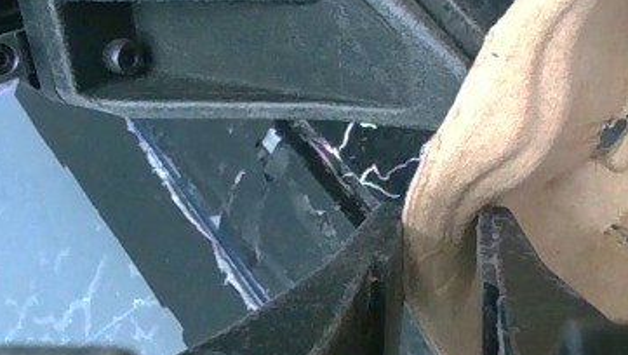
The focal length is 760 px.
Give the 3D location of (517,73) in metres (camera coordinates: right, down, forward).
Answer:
(0.034, -0.017, 0.121)

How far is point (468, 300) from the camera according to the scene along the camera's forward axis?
0.473 feet

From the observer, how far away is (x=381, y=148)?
298 millimetres

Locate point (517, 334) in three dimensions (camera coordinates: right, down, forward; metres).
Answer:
(0.022, 0.017, 0.081)

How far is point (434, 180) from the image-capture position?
0.433 feet

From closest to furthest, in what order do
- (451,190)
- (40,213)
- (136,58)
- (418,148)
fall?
1. (451,190)
2. (136,58)
3. (418,148)
4. (40,213)

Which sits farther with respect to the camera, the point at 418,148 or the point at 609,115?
the point at 418,148

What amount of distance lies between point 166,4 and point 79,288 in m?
0.325

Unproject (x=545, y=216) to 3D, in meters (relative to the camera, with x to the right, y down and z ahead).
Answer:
(0.050, 0.009, 0.159)

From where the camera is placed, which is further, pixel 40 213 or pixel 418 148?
pixel 40 213

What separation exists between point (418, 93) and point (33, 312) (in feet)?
1.324

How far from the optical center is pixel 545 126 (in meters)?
0.125

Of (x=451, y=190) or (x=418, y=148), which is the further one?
(x=418, y=148)

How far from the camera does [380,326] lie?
10.3 centimetres

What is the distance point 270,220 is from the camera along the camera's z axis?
1.140ft

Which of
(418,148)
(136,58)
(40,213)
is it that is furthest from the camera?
(40,213)

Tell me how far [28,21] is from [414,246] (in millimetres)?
84

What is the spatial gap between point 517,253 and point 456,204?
0.023 metres

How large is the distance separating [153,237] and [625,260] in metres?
0.278

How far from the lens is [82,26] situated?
15.2cm

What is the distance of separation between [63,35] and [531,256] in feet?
0.314

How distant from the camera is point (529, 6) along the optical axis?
11.8 cm

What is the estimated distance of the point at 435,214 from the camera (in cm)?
13.4
